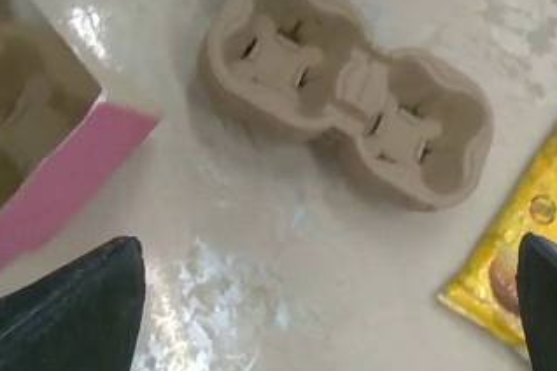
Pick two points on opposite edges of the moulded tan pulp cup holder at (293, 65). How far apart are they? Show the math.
Physical size ≈ 21.1 cm
Opposite edges: (217, 19), (485, 153)
Size in the image = √((485 - 217)² + (153 - 19)²) = 300 px
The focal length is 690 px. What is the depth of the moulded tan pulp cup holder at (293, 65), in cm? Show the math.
Distance = focal length · physical size / size in the image = 690 · 21.1 / 300 = 48.5 cm
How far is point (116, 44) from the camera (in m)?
0.487
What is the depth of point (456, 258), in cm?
55.5
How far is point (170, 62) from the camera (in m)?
0.500
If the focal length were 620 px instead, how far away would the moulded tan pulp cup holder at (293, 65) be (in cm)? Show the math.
Distance = focal length · physical size / size in the image = 620 · 21.1 / 300 = 43.6 cm
